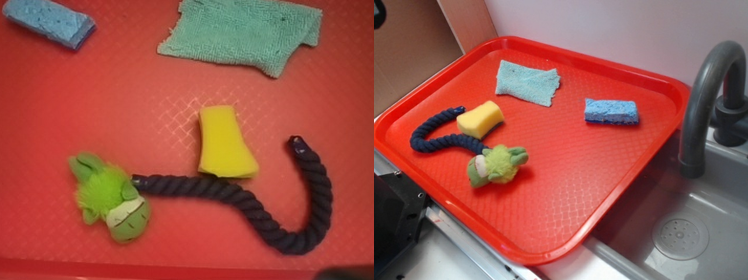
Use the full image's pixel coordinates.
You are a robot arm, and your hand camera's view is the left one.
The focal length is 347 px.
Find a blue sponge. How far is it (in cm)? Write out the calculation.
Location: (48, 17)
Edges: (40, 35), (55, 2)
Span in pixels = √((55 - 40)² + (35 - 2)²) = 36 px
Actual span ≈ 2.9 cm
Distance = focal length · actual span / span in pixels = 347 · 2.9 / 36 = 28.0 cm
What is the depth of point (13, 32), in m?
0.281
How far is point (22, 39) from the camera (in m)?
0.280
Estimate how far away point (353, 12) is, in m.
0.275
